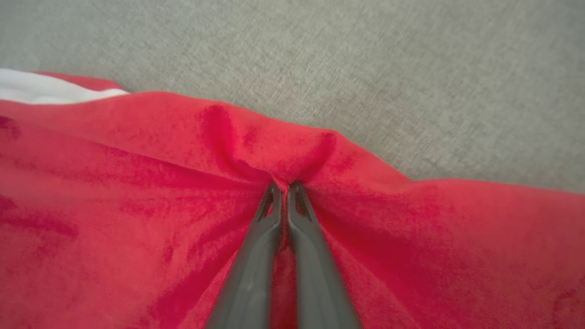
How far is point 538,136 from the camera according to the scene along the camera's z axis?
0.08 m
